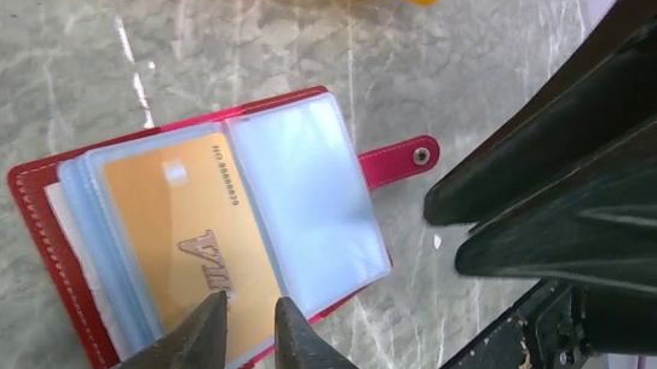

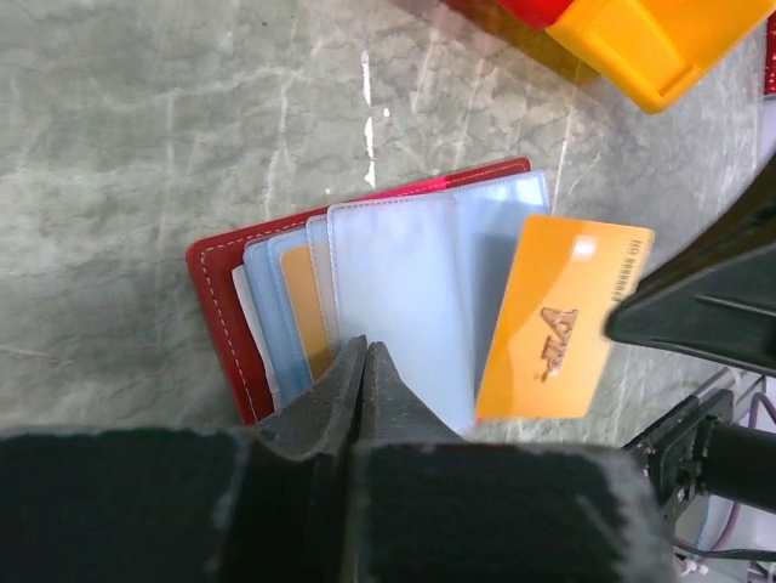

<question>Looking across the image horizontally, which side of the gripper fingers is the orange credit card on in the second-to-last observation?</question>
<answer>left</answer>
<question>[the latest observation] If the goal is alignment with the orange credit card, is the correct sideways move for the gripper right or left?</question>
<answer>right</answer>
